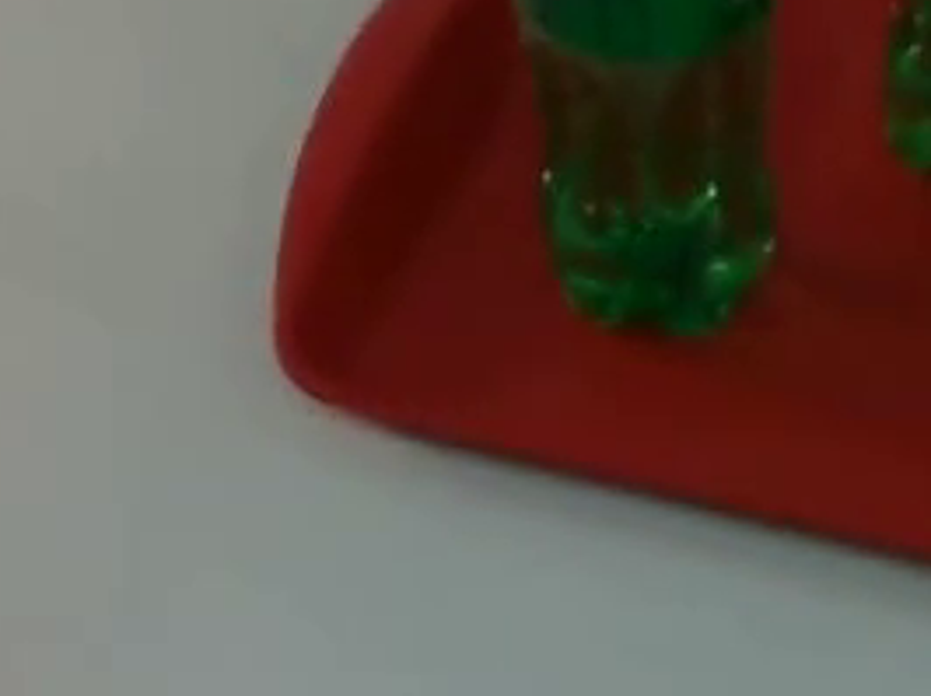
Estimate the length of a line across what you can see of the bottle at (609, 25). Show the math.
Physical size ~ 5.9 cm
Endpoints: (523, 27), (768, 23)
Apparent size = sqrt((768 - 523)**2 + (27 - 23)**2) = 245 px
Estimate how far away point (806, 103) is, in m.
0.636
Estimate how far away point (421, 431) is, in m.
0.556
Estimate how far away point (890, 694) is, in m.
0.509
